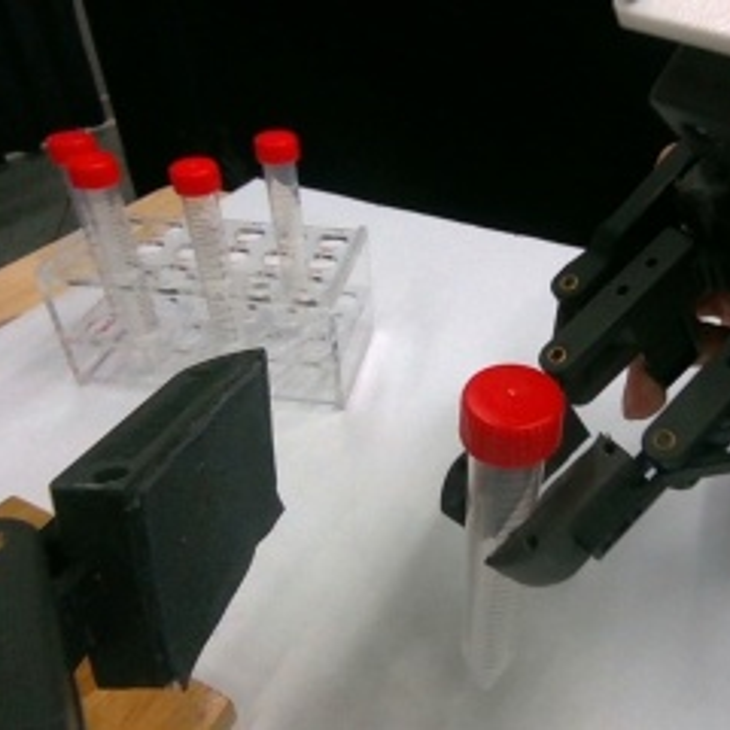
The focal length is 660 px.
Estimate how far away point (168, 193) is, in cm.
62.5
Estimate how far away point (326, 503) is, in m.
0.313
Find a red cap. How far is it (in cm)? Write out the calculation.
Position in the image: (512, 399)
Edge pixels: (460, 416), (564, 416)
Size in pixels = 564 - 460 = 104 px
Physical size: about 2.1 cm
Distance = focal length * physical size / size in pixels = 660 * 2.1 / 104 = 13.3 cm
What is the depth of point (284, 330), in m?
0.338
